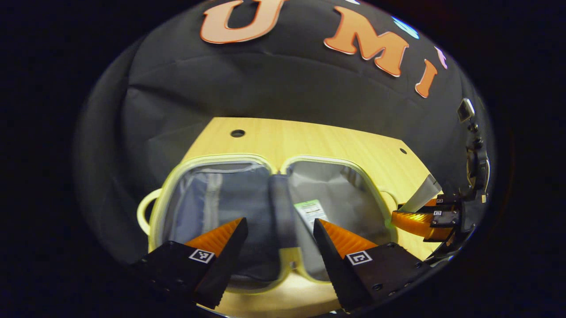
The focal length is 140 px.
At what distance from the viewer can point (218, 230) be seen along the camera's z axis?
0.10 m

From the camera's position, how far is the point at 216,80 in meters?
0.41

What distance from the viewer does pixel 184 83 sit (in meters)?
0.37

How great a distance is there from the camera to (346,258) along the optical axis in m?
0.06

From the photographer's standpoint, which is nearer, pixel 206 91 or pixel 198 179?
pixel 198 179

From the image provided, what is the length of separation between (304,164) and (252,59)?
442 millimetres

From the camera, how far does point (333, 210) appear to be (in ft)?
0.91

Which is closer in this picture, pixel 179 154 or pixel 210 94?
pixel 210 94

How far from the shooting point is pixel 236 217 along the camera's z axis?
23.0 centimetres

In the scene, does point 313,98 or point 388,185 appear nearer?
point 388,185

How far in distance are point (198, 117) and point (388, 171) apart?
85.7cm

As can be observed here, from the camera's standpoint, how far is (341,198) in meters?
0.30

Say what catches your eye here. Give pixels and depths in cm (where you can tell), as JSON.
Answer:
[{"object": "pale yellow suitcase", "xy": [164, 194], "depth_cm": 19.5}, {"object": "white tube", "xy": [310, 211], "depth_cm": 26.1}, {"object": "greyish tube", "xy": [422, 194]}]

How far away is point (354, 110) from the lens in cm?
55.4

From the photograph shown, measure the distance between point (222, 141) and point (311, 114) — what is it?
1.296 ft

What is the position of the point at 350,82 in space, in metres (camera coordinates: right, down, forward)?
(0.274, -0.359, 0.435)

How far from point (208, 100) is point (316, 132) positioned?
1.615 feet

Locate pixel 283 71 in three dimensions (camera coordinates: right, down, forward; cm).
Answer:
(0.2, -36.4, 41.1)
